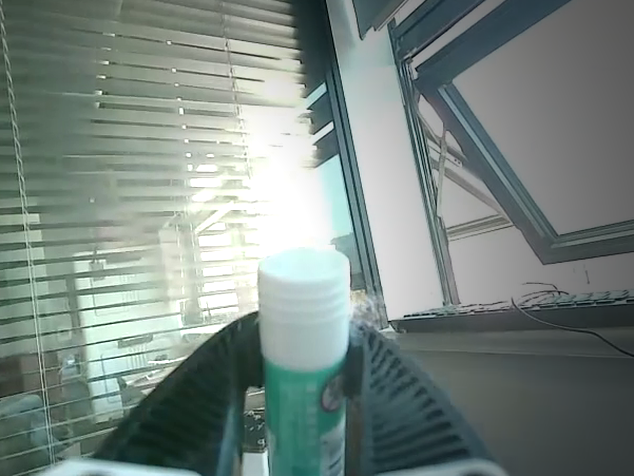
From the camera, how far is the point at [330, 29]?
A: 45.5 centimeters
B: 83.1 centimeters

B

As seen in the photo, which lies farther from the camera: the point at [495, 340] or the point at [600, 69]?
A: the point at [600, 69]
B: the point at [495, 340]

A

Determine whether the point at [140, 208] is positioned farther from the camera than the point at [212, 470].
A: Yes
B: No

A

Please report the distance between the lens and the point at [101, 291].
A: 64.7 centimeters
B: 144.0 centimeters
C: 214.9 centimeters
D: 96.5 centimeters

A

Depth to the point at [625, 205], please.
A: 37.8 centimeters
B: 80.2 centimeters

B

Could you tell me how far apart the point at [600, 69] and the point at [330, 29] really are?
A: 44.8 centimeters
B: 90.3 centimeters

A

